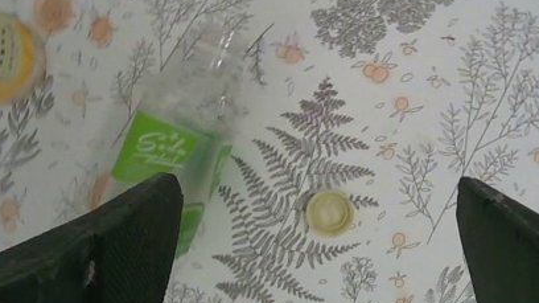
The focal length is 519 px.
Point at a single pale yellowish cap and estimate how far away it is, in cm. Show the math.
Location: (329, 213)
Edge pixels: (305, 213), (353, 213)
Size in the image = 353 - 305 = 48 px
Real size ≈ 3.1 cm
Distance from the camera = focal length * real size / size in the image = 519 * 3.1 / 48 = 33.5 cm
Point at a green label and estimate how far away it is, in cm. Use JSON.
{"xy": [179, 148], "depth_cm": 29.1}
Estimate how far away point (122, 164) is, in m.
0.29
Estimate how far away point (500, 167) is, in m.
0.34
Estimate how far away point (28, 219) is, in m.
0.35
